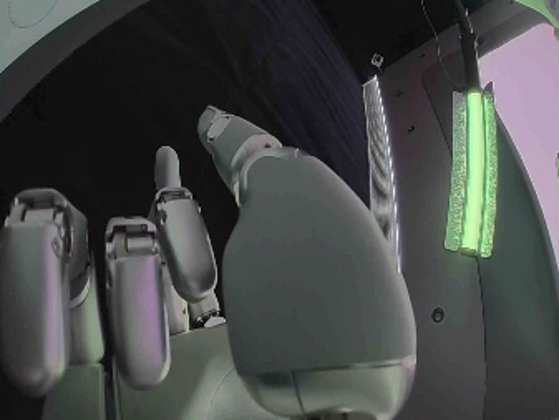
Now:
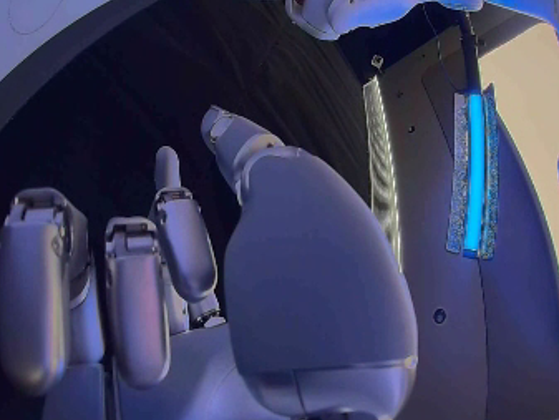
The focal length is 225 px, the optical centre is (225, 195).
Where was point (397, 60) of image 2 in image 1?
[396, 59]
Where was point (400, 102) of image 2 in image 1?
[400, 101]
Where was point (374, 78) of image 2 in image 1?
[373, 78]
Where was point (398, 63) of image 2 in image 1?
[398, 63]
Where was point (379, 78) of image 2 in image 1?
[378, 78]
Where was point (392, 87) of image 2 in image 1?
[391, 86]
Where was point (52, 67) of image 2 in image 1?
[50, 61]
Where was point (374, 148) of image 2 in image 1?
[373, 148]
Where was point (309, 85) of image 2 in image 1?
[308, 83]
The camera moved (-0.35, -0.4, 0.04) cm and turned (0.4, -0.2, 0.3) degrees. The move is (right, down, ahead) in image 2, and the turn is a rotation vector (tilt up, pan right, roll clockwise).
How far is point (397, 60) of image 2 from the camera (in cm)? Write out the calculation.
Match in image 1: (396, 59)
Lens distortion: too large to triangulate
Depth ≈ 218.6 cm
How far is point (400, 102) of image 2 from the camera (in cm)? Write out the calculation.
Match in image 1: (400, 101)
Lens distortion: too large to triangulate
Depth ≈ 188.1 cm
